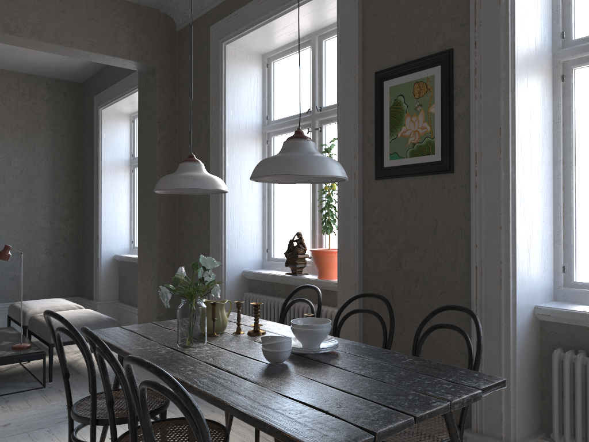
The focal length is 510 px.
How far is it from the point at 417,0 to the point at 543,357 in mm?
1912

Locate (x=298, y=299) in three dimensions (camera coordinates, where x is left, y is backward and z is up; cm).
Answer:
(11, -313, -48)

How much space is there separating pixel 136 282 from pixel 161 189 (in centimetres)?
409

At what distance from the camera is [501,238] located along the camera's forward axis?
2.30 m

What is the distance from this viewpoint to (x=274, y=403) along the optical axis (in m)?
1.58

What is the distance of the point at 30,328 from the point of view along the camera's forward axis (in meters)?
4.67

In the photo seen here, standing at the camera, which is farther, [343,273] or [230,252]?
[230,252]

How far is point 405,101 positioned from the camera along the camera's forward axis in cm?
275

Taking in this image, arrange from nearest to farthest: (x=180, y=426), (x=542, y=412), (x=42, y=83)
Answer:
(x=180, y=426)
(x=542, y=412)
(x=42, y=83)

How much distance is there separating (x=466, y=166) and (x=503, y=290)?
618 mm

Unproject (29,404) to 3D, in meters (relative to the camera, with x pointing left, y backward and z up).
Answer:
(2.05, -3.64, -1.31)

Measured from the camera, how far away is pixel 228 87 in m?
4.20

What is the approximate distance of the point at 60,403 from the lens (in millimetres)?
3678

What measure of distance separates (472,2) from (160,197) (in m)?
3.32

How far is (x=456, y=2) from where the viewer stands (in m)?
2.52

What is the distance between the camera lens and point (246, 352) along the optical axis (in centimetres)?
222

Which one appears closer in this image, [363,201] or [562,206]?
[562,206]

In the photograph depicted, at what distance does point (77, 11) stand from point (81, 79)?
298 centimetres

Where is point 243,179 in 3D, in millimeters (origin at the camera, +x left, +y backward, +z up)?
(619, -4289, 351)

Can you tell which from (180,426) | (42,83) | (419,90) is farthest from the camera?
(42,83)

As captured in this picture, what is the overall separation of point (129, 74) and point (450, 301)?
4.79 meters

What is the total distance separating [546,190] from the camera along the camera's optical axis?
2464mm

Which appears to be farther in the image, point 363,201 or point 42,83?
point 42,83
